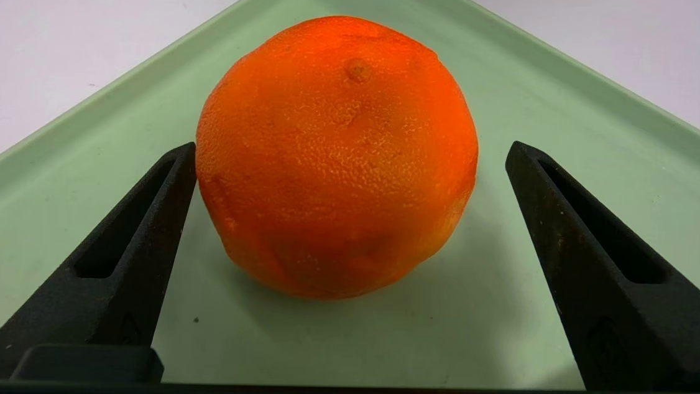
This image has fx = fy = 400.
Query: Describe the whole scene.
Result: A round orange fruit sits on a pale green tray with a raised rim. Two black gripper fingers reach in from the lower left and lower right, on either side of the fruit. A pale surface shows beyond the tray in the upper corners.
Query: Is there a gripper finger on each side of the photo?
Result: Yes, there is a dark gripper finger on the left and another on the right.
Query: how wide the orange @ (339,158) is? Roughly is fine.
Result: approximately 6 centimetres
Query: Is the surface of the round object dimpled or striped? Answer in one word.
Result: Dimpled
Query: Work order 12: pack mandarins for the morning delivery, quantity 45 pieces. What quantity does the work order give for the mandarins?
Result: 45 pieces
